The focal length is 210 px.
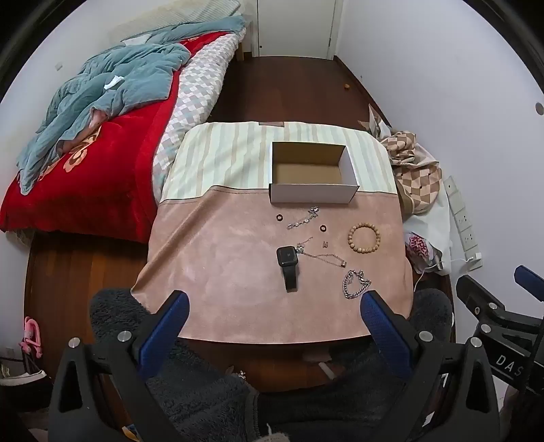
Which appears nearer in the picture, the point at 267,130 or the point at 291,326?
the point at 291,326

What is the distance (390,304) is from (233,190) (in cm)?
41.8

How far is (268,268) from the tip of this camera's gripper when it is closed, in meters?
0.263

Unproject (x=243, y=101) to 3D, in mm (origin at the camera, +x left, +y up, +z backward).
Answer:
(223, 952, -1314)

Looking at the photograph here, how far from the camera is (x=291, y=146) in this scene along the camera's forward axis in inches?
17.57

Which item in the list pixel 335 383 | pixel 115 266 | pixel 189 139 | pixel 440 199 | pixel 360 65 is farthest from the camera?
pixel 360 65

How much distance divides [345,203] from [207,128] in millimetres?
438

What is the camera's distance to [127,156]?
438mm

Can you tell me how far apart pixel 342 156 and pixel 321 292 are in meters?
0.316

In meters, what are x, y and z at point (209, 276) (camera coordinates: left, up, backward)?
(0.124, -0.089, -0.381)

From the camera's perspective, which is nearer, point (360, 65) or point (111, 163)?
point (111, 163)

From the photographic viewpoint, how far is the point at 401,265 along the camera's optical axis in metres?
0.393

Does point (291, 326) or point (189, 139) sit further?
point (189, 139)

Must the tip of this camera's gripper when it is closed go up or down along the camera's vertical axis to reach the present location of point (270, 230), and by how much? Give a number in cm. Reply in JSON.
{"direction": "up", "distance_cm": 3.6}

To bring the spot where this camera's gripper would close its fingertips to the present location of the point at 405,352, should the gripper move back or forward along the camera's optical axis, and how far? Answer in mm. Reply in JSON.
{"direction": "back", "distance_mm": 68}

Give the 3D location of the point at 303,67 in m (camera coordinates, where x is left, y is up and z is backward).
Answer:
(-0.304, 1.648, -1.616)

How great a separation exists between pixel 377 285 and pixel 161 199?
525mm

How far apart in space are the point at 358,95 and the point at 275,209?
5.460 ft

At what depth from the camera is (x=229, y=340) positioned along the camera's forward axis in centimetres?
33.4

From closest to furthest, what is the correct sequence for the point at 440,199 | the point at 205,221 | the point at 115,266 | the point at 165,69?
1. the point at 205,221
2. the point at 165,69
3. the point at 440,199
4. the point at 115,266

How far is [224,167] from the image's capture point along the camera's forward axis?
480mm

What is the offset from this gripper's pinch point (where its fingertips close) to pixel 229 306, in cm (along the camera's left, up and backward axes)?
(8.1, -10.4, -23.0)

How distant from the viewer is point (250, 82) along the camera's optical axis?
1452mm

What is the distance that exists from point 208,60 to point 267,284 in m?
1.088

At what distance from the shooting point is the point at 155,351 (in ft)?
0.230

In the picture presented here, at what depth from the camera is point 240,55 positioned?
163.6cm

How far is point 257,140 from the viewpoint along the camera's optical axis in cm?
51.8
